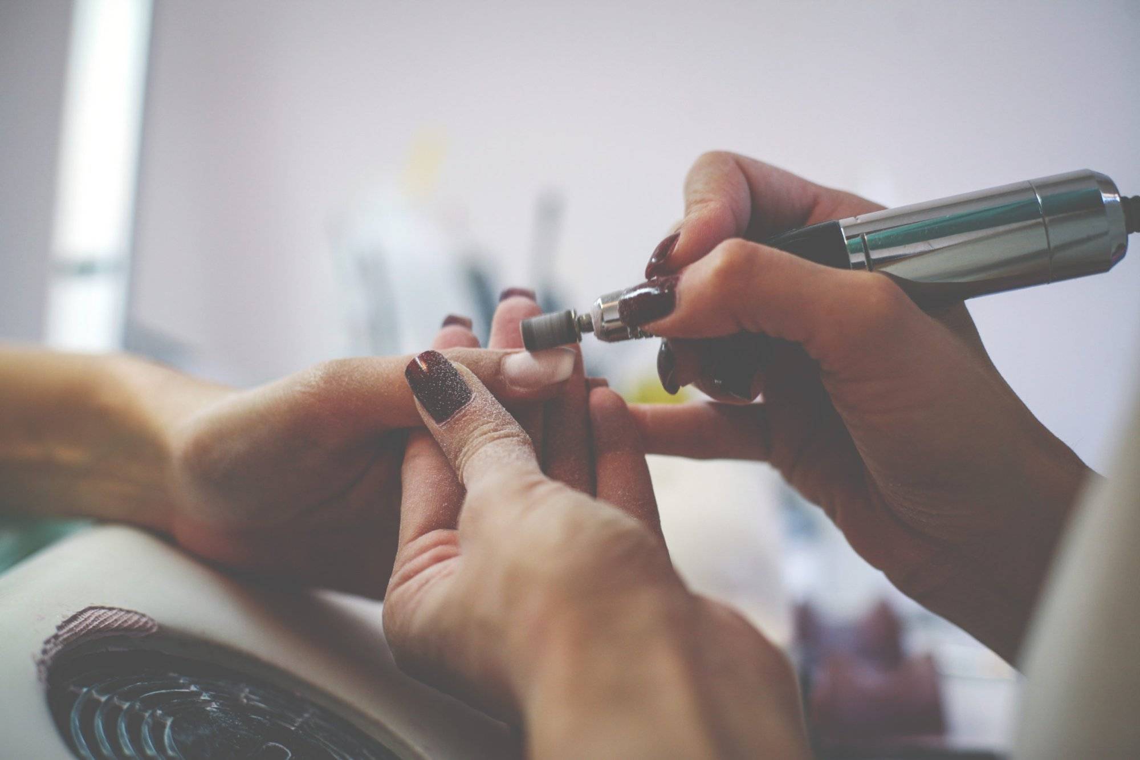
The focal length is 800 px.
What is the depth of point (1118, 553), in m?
0.110
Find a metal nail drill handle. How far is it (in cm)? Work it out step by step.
Pixel: (937, 247)
Opposite edges: (522, 329), (1124, 215)
Size in pixels = sqrt((1124 - 522)^2 + (329 - 215)^2) = 613 px
True size: about 15.5 cm
Distance = focal length * true size / size in pixels = 800 * 15.5 / 613 = 20.2 cm
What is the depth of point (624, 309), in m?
0.217
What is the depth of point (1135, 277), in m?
0.285
